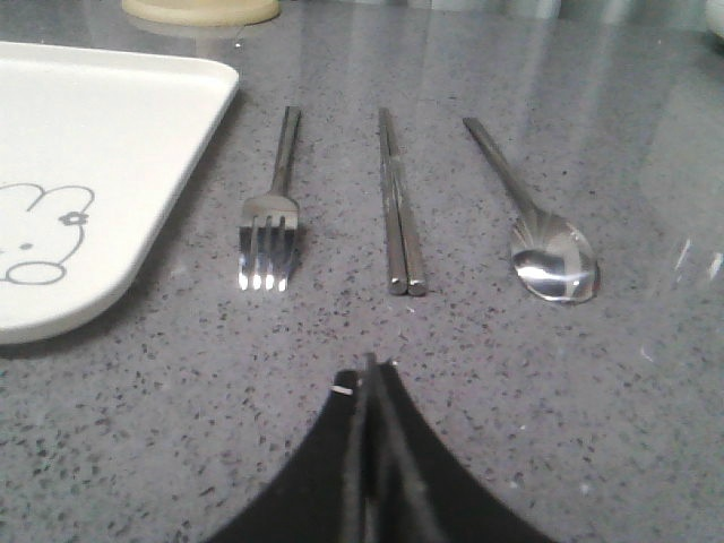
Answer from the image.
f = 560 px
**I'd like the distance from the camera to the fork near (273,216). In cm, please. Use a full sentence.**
The range from the camera to the fork near (273,216) is 23.0cm.

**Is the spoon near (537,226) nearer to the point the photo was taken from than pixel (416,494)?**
no

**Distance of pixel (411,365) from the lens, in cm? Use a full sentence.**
Pixel (411,365) appears at a camera distance of 18.7cm.

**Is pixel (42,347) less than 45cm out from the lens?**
yes

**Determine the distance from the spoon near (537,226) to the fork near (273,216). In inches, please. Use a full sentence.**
As the crow flies, the spoon near (537,226) to the fork near (273,216) is 4.9in.

